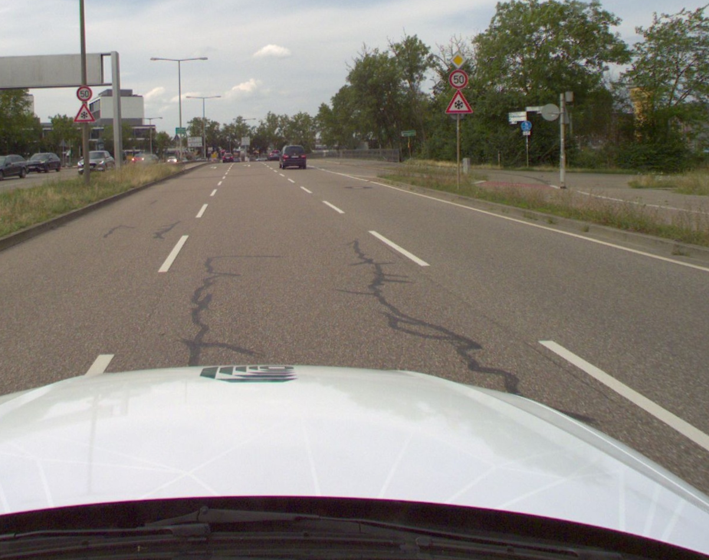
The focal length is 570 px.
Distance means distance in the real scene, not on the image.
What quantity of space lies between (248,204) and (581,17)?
2658 cm

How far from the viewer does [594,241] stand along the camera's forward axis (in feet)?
32.1

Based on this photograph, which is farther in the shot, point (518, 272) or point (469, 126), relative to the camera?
point (469, 126)

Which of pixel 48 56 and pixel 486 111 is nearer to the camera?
pixel 48 56

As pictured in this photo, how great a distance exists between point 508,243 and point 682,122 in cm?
3219

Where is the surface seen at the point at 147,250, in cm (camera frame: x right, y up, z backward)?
(-319, 39, -850)

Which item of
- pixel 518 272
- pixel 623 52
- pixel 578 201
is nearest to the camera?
pixel 518 272

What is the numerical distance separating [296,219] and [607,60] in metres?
28.4

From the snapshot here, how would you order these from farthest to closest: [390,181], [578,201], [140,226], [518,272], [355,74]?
[355,74]
[390,181]
[578,201]
[140,226]
[518,272]

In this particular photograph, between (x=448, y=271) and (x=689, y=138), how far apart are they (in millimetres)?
33774

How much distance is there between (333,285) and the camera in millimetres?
6543

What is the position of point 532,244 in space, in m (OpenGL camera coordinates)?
(2.59, 0.60, -9.47)

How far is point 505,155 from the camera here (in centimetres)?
3695

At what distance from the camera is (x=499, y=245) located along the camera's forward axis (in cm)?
928

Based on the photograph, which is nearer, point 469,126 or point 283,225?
point 283,225

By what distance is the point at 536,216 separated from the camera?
12949 millimetres

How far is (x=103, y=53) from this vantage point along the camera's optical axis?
1098 inches

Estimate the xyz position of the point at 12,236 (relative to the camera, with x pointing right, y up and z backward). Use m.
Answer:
(-5.91, 0.63, -9.09)

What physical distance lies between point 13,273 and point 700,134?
129 ft

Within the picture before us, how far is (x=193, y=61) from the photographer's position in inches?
2021

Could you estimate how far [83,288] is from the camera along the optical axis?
6124mm

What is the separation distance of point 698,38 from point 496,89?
1190 centimetres

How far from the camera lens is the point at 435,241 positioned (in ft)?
30.8
